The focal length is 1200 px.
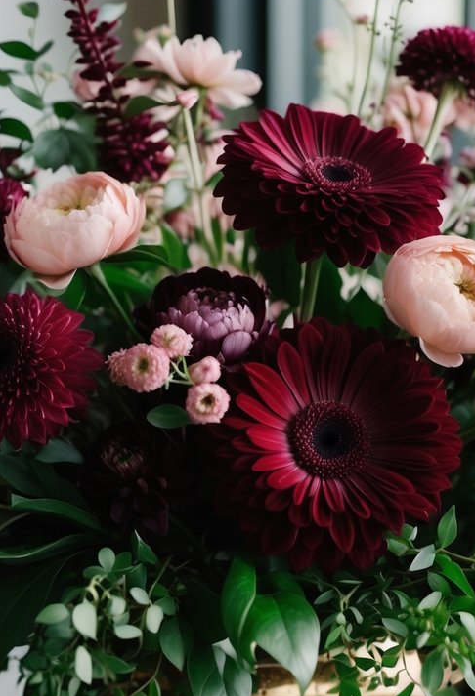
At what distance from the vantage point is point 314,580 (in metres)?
0.61

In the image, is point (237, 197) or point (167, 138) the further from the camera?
point (167, 138)

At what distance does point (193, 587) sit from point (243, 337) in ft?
0.43

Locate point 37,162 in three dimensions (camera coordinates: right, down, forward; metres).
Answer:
(-0.12, -0.12, 0.74)

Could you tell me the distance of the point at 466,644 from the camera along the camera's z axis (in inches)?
23.8

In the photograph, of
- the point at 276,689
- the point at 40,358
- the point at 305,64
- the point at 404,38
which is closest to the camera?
the point at 40,358

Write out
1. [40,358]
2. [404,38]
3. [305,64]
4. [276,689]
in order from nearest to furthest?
[40,358]
[276,689]
[404,38]
[305,64]

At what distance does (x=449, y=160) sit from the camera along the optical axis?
0.88m

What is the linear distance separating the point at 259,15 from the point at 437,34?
118cm

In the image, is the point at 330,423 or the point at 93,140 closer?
the point at 330,423

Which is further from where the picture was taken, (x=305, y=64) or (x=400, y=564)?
(x=305, y=64)

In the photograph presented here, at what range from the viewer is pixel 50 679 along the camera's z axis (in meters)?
0.58

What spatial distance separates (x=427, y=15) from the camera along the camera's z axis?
58.4 inches

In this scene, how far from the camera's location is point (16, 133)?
0.76 metres

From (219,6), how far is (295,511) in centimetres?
141

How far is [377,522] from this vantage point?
57cm

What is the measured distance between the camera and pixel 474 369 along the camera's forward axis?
71cm

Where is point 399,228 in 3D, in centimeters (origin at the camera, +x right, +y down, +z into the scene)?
(8, -6, 59)

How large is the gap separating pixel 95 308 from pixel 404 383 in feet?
0.76

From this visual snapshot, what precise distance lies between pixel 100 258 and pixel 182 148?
23cm

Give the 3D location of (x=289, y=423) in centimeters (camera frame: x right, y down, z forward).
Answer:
(3, 4, 59)

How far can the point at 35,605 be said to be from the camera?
2.00 feet

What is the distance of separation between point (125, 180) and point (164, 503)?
221 millimetres
